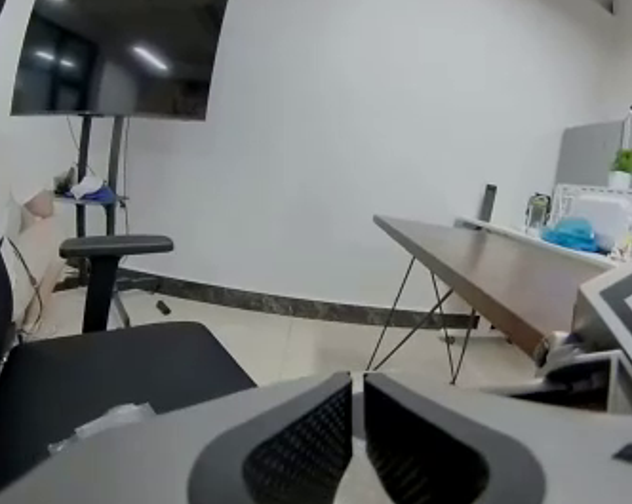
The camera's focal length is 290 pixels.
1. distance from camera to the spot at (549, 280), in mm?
Maybe 397 mm.
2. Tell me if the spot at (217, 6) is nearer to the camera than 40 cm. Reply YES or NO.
NO.
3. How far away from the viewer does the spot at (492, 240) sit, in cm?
About 82 cm.
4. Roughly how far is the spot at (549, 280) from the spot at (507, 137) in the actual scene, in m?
They're about 1.42 m apart.
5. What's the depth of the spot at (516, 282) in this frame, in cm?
The camera is 37 cm from the spot at (516, 282).
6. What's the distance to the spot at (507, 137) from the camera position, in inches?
Roughly 55 in.
